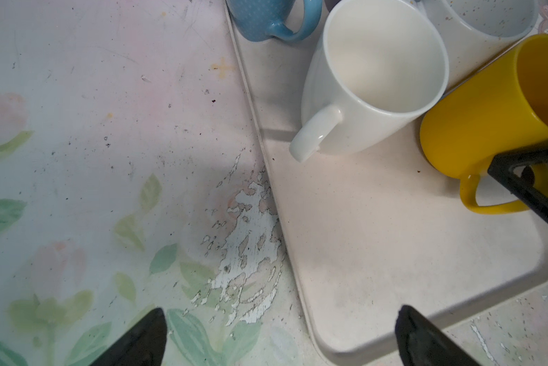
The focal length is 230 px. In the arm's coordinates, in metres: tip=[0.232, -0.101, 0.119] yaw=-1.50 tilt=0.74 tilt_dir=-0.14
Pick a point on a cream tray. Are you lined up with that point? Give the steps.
Cream tray: pixel (389, 243)
Going straight down, the gripper lands at: (257, 272)
Error right in the image ≈ 0.123 m
Error up in the image ≈ 0.021 m
Image right, in the arm's axes = (cos(yaw), sin(yaw)) = (cos(-1.50), sin(-1.50)) = (0.071, -0.997)
Image up, in the arm's axes = (-sin(yaw), cos(yaw)) = (0.997, 0.071)
Move = error right × image right + error up × image up = 0.123 × (0.071, -0.997) + 0.021 × (0.997, 0.071) = (0.030, -0.121) m
Target = tip + move = (0.232, -0.101) + (0.030, -0.121) = (0.262, -0.222) m
Length of the move = √(0.030² + (-0.121)²) = 0.125 m
Lined up (within 0.02 m)? 0.125 ≥ 0.02, so no
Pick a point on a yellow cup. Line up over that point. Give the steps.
Yellow cup: pixel (490, 122)
Going straight down, the gripper lands at: (257, 272)
Error right in the image ≈ 0.162 m
Error up in the image ≈ 0.102 m
Image right, in the arm's axes = (cos(yaw), sin(yaw)) = (cos(-1.50), sin(-1.50)) = (0.071, -0.997)
Image up, in the arm's axes = (-sin(yaw), cos(yaw)) = (0.997, 0.071)
Move = error right × image right + error up × image up = 0.162 × (0.071, -0.997) + 0.102 × (0.997, 0.071) = (0.113, -0.154) m
Target = tip + move = (0.232, -0.101) + (0.113, -0.154) = (0.345, -0.255) m
Length of the move = √(0.113² + (-0.154)²) = 0.191 m
Lined up already (within 0.02 m)? 0.191 ≥ 0.02, so no
